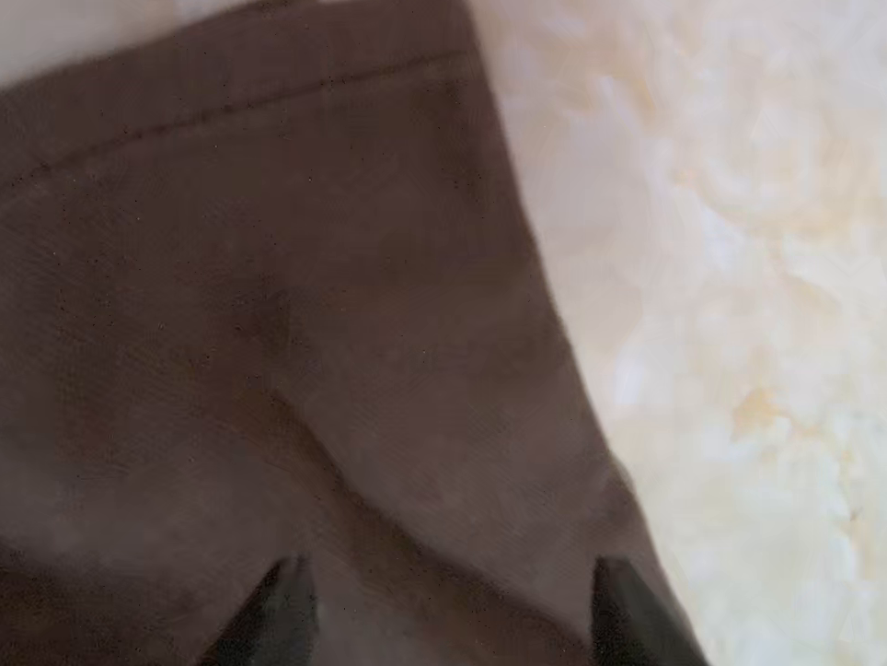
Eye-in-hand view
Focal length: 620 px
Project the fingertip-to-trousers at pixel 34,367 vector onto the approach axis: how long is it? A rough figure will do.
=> 1 inch
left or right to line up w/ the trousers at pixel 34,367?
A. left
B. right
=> A
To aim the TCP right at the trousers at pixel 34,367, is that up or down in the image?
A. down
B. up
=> B
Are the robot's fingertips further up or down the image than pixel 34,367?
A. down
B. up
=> A
